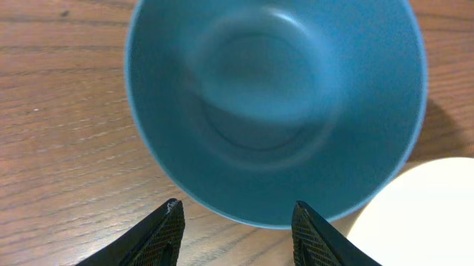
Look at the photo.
(1) can u tell if the blue bowl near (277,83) is left or right of gripper
Solution: Right
(2) how far do I still have to push forward to be even with the blue bowl
In inches, please.
Solution: 4.7 in
(3) wrist cam says up or down from the gripper's centerline for the blue bowl?
Solution: Up
